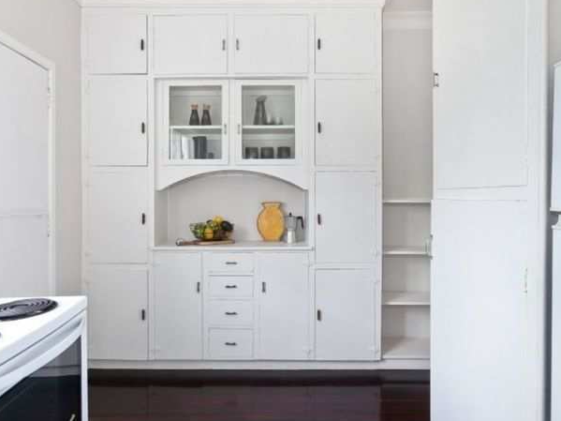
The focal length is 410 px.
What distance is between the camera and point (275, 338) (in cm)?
294

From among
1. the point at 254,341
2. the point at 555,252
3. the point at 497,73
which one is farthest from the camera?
the point at 254,341

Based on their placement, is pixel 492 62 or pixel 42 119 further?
pixel 42 119

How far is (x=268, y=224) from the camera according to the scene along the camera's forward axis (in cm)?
330

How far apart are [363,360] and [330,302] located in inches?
19.4

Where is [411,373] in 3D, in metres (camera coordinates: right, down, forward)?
(0.95, 1.19, 2.95)

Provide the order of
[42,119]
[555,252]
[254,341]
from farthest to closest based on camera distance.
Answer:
[254,341] → [42,119] → [555,252]

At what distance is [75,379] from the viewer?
1220 millimetres

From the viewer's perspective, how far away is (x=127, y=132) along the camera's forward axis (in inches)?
117

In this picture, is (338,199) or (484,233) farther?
(338,199)

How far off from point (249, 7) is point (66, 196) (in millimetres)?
1871

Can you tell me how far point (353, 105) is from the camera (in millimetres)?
3009

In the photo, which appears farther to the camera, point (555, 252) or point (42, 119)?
point (42, 119)

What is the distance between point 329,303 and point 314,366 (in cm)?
48

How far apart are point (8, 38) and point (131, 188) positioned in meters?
1.17

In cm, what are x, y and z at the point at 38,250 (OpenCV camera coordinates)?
(-146, 24, 242)

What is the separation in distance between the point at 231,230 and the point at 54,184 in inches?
51.6

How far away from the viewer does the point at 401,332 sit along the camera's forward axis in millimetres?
3395

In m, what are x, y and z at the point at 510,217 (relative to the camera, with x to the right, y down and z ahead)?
(0.75, 0.02, 1.33)

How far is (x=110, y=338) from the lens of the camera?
292 cm

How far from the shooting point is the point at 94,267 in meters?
2.94

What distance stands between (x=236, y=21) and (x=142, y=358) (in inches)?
101

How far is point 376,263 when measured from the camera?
298 cm
